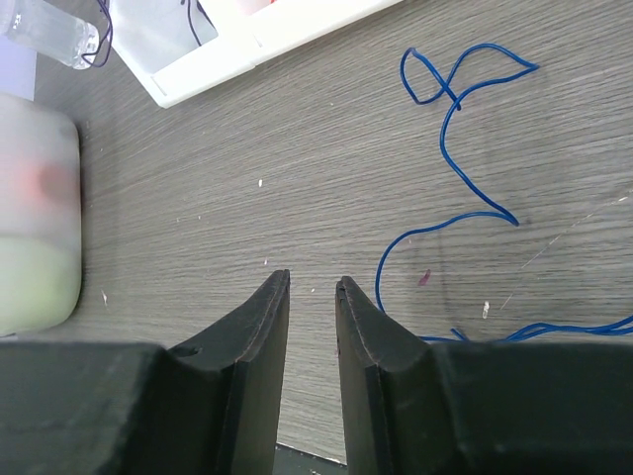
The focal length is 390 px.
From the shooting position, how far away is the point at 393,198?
0.753 feet

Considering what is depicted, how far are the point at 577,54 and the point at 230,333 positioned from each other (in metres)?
0.197

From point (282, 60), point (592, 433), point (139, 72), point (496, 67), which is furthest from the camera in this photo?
point (139, 72)

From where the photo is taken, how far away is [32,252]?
438 millimetres

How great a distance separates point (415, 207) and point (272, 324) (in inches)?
5.70

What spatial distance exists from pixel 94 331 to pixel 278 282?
0.425 meters

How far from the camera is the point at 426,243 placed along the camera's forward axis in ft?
0.704

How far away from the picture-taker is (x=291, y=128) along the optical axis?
0.936 ft

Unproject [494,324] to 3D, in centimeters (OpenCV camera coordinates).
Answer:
(8.7, 4.3, 19.0)

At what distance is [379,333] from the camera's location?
8.8 centimetres

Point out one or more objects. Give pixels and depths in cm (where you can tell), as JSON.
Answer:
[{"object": "blue cable", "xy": [454, 97]}, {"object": "table", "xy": [248, 148], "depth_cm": 31.3}]

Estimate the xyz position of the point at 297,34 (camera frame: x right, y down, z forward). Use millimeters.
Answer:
(-13, -129, 244)

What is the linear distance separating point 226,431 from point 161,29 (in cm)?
37.3

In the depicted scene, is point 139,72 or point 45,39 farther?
point 45,39

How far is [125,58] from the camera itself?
31.8 cm

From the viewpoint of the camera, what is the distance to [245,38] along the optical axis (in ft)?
0.849

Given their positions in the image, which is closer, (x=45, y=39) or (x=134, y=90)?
(x=134, y=90)

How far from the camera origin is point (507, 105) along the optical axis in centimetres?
19.4
